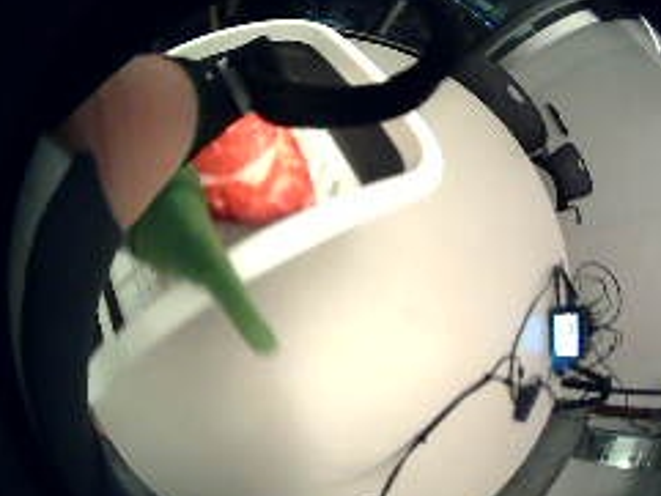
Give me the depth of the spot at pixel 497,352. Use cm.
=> 27.1
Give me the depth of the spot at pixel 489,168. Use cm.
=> 38.7
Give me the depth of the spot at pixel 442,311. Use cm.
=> 26.2
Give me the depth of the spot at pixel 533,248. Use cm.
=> 37.0
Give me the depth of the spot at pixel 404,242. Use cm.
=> 27.3
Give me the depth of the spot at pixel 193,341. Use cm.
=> 17.7
